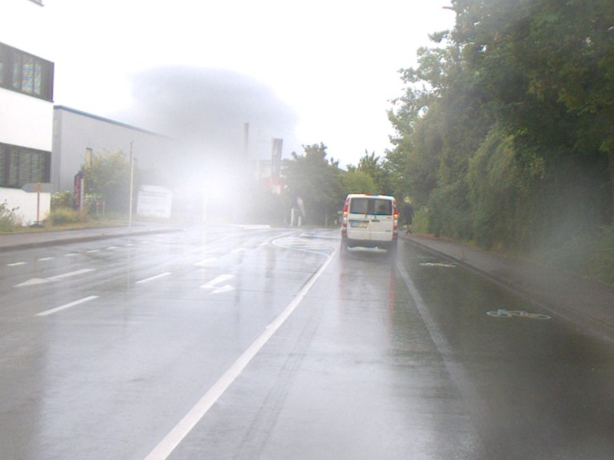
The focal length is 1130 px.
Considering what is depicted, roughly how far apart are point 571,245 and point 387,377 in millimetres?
20816

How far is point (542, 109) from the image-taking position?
2632 cm

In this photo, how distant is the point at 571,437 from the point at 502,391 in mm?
1858

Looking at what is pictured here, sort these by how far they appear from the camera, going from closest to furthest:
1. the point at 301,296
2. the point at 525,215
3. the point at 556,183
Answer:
the point at 301,296, the point at 556,183, the point at 525,215

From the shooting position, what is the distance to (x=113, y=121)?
7246 centimetres

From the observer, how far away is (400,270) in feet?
117

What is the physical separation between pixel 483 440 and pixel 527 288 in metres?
14.4

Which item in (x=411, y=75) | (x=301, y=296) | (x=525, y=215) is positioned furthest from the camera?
(x=411, y=75)

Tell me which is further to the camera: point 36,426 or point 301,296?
point 301,296

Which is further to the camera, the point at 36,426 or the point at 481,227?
the point at 481,227

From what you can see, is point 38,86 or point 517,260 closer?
point 517,260

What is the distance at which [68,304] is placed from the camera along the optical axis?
15935mm

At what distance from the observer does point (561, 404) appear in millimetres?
9355

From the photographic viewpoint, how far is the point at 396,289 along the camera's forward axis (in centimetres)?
3554

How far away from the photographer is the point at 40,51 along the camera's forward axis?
47675 mm

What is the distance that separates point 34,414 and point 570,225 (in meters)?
24.0

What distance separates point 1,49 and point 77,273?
960 inches

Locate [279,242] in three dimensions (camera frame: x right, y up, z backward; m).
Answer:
(-1.01, -0.42, -41.02)

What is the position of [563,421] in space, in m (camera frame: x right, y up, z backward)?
(1.95, -1.39, -8.54)

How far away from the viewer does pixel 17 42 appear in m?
45.6

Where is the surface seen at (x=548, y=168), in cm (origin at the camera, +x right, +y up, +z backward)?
(651, 158, -3017)

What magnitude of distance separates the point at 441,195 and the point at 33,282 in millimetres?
31291

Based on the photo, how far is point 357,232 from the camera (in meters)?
35.6
